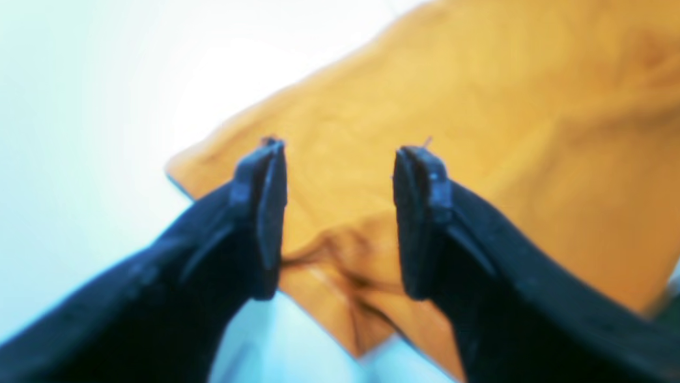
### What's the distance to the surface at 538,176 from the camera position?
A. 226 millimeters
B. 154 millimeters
A. 226 millimeters

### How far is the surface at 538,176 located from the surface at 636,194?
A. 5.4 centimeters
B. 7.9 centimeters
B. 7.9 centimeters

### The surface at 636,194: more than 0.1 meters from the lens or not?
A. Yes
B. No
A. Yes

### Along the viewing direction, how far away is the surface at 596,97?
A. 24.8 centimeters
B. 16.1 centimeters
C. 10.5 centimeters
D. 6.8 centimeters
A. 24.8 centimeters

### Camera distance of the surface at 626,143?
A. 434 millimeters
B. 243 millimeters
B. 243 millimeters

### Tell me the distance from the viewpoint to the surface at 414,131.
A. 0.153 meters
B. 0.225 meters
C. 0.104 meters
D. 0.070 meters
B. 0.225 meters

